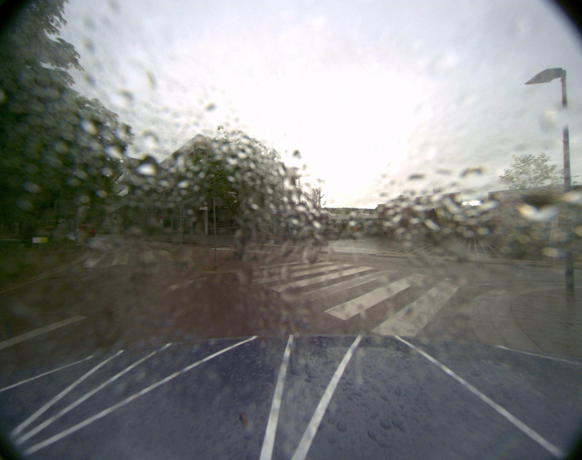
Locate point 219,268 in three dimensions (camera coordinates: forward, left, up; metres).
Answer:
(8.52, 3.05, -1.50)

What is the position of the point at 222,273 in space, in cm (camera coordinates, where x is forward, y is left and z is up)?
(758, 257, -152)

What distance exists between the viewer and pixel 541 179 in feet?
46.0

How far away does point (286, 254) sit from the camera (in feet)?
48.1

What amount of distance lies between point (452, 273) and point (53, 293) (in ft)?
46.9

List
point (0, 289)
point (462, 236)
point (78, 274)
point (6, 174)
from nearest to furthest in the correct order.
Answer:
point (0, 289) < point (78, 274) < point (6, 174) < point (462, 236)

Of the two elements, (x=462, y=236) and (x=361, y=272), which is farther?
(x=462, y=236)

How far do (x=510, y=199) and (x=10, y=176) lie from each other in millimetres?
68954

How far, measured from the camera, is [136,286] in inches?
237

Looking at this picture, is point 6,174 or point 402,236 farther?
point 402,236

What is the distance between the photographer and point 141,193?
4402cm

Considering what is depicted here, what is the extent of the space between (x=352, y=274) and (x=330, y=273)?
911mm

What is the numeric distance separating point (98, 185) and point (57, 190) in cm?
217

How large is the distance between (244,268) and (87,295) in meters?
4.68

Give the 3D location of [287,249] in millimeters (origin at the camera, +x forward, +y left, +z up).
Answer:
(18789, 411, -1562)

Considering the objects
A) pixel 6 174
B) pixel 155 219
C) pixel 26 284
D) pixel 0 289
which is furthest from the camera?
pixel 155 219

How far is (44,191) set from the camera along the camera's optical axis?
11507 millimetres

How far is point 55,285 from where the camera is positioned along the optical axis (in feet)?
20.1

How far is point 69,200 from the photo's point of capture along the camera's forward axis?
15.0 meters

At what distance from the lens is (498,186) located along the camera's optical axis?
51.8 ft

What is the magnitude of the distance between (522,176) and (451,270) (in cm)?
1241

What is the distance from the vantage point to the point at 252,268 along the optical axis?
29.0 feet

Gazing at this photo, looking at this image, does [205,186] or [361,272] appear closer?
[361,272]
